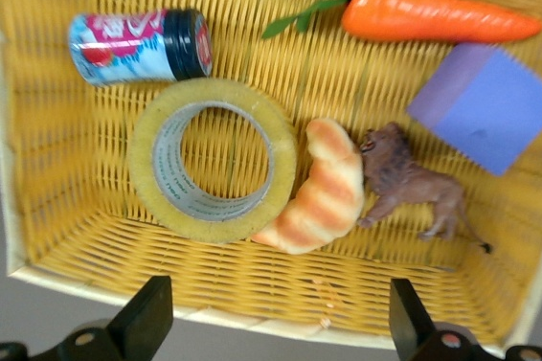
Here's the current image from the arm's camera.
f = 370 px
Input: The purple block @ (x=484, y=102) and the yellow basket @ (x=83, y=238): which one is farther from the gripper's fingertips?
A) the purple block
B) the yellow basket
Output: B
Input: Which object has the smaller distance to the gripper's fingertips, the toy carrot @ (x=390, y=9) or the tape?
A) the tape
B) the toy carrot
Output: A
